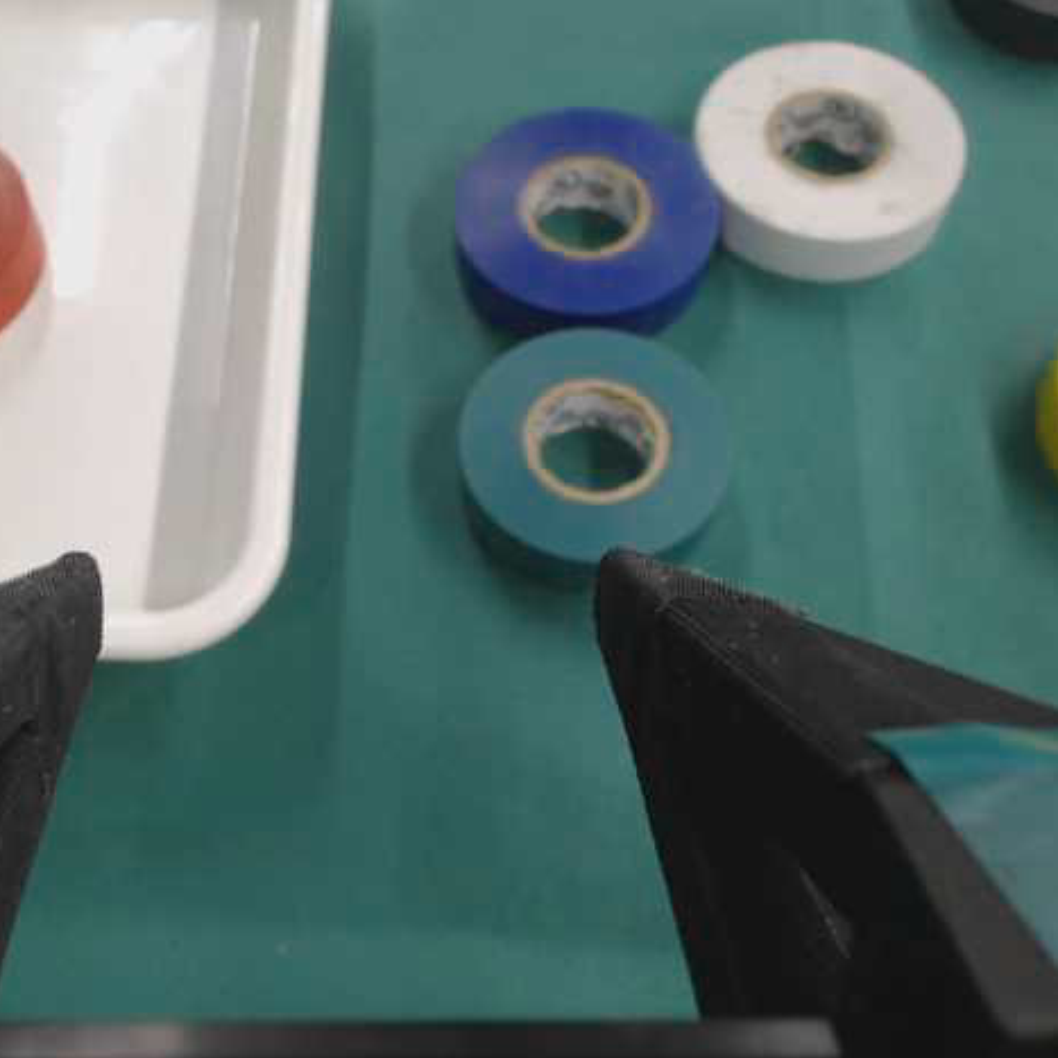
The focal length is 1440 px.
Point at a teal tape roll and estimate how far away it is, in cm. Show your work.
Position in the image: (569, 381)
Endpoints: (467, 490), (719, 404)
Apparent size = √((719 - 467)² + (490 - 404)²) = 266 px
True size ≈ 7.2 cm
Distance = focal length × true size / apparent size = 1440 × 7.2 / 266 = 39.0 cm
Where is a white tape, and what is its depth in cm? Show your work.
Position in the image: (832, 150)
Endpoints: (703, 161), (963, 161)
Apparent size = 963 - 703 = 260 px
True size ≈ 7.4 cm
Distance = focal length × true size / apparent size = 1440 × 7.4 / 260 = 41.0 cm
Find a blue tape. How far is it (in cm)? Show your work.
Position in the image: (531, 286)
Endpoints: (458, 223), (719, 218)
Apparent size = √((719 - 458)² + (223 - 218)²) = 261 px
True size ≈ 7.4 cm
Distance = focal length × true size / apparent size = 1440 × 7.4 / 261 = 40.8 cm
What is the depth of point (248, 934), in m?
0.34
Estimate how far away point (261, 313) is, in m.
0.38
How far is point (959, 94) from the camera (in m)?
0.45
